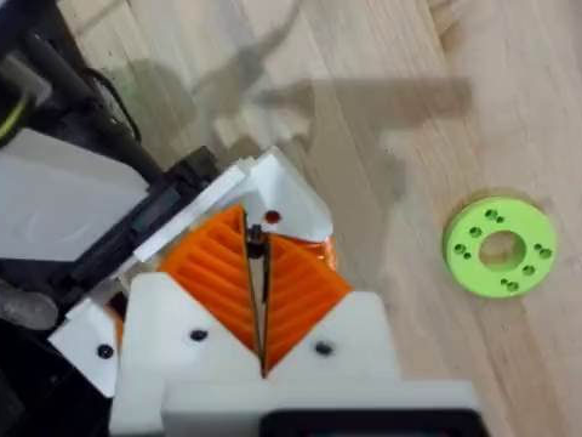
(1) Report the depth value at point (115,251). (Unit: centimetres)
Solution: Close to 22.1 cm.
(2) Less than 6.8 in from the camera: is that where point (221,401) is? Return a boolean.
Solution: True
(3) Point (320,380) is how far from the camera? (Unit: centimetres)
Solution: Roughly 11.4 cm from the viewpoint.
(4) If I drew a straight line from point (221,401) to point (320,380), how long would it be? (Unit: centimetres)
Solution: It comes to 2.8 cm.
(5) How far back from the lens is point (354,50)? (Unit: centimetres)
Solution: I'd say 37.2 cm.
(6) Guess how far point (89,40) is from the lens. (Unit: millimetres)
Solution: The depth is 382 mm.
